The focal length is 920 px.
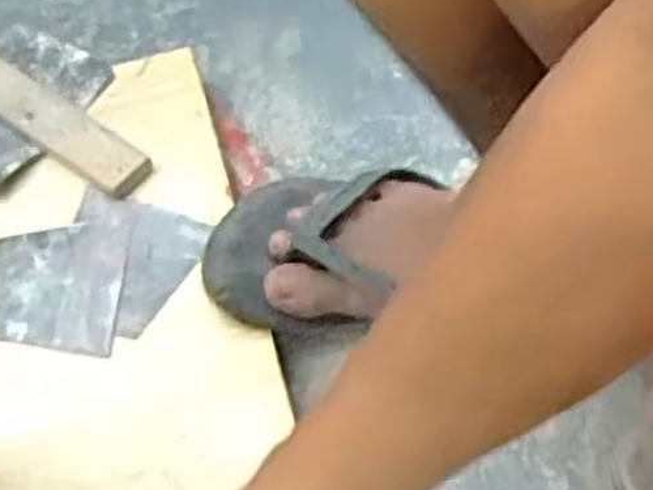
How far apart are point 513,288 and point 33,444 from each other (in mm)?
383

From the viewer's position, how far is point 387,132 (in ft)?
2.367

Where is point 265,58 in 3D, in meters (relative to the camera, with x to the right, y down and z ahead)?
(-0.051, -0.156, 0.769)

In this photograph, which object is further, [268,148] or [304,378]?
[268,148]

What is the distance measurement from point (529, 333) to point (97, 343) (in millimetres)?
379

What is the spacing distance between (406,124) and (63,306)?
29.4 centimetres

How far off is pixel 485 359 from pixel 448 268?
0.106ft

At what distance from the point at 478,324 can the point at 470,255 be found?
23 mm

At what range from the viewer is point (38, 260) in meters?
0.640

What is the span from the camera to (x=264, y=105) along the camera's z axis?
2.438ft

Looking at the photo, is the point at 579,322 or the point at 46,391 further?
the point at 46,391

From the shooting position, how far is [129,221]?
2.125 feet

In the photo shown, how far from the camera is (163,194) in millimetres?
656

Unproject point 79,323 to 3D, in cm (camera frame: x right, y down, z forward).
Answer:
(-16.3, 5.2, 61.1)

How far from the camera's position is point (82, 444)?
0.570 m

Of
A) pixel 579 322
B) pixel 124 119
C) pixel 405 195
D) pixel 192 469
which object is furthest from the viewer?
pixel 124 119

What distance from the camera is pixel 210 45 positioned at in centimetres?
78.3

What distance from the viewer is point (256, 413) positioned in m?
0.576

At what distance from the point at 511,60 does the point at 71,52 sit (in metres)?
0.439

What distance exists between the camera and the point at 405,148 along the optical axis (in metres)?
0.708

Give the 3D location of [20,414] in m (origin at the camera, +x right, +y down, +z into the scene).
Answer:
(-0.191, 0.106, 0.579)

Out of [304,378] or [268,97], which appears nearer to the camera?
[304,378]

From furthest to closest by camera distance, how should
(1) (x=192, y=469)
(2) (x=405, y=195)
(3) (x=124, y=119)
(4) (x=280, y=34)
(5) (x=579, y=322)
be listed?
(4) (x=280, y=34) > (3) (x=124, y=119) > (2) (x=405, y=195) > (1) (x=192, y=469) > (5) (x=579, y=322)
